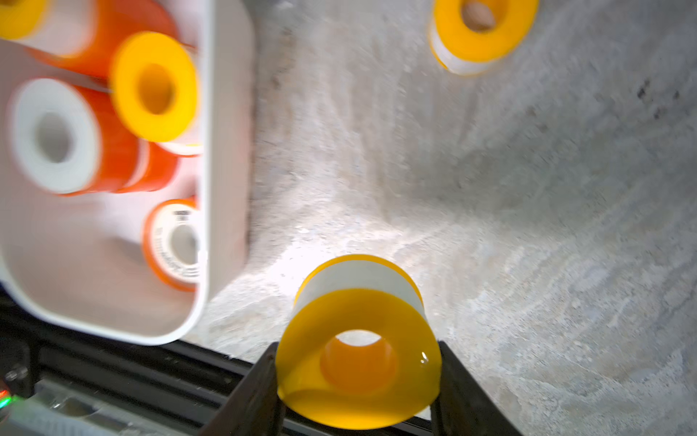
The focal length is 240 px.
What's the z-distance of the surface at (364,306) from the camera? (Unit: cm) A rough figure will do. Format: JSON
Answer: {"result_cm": 8}
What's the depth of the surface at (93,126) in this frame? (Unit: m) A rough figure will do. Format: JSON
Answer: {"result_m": 0.16}
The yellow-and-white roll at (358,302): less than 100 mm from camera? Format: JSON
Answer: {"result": true}
